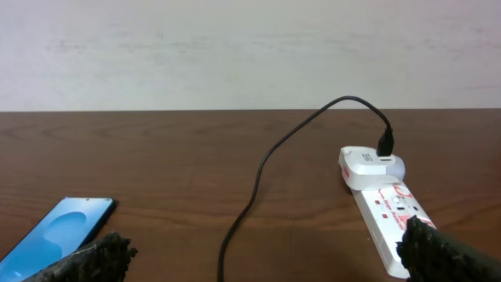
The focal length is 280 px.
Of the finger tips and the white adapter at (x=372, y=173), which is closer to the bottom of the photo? the finger tips
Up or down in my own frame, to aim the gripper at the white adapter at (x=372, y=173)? down
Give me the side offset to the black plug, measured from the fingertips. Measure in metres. right 0.155
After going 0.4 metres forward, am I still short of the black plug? no
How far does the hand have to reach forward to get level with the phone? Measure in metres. 0.177
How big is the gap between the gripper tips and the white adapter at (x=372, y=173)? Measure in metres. 0.265
